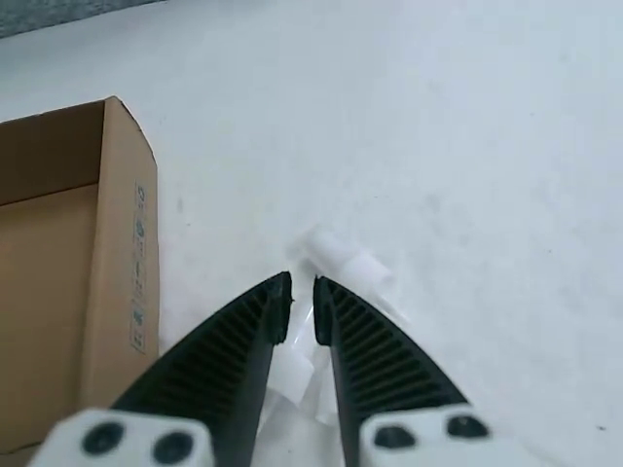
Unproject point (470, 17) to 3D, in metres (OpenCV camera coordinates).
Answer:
(0.109, -0.156, 0.318)

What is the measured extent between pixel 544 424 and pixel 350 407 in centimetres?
11.6

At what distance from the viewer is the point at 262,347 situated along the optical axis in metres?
0.112

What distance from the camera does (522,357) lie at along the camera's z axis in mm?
179

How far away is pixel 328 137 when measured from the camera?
0.259 meters

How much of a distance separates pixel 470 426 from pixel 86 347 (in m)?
0.112

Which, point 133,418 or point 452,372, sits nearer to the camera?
point 133,418

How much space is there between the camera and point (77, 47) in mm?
337

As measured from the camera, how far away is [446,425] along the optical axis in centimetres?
7.7

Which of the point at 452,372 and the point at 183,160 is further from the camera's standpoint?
the point at 183,160

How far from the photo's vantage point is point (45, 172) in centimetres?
23.0

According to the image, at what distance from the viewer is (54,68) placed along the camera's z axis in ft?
1.058

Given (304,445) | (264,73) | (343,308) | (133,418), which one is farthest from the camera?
(264,73)

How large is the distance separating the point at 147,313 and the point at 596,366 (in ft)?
0.599

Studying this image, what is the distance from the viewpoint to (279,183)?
242 millimetres

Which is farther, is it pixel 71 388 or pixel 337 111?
pixel 337 111

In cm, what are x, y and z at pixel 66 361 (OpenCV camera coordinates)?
(-11.0, 5.6, 19.2)

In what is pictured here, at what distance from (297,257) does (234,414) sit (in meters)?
0.131

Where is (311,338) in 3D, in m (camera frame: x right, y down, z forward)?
(-0.003, 0.042, 0.177)

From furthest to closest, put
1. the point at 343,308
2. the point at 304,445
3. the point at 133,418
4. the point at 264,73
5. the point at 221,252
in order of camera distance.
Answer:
the point at 264,73
the point at 221,252
the point at 304,445
the point at 343,308
the point at 133,418

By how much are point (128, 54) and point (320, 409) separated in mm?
289

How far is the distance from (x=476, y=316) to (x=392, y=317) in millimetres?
36

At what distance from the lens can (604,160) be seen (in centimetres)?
23.3
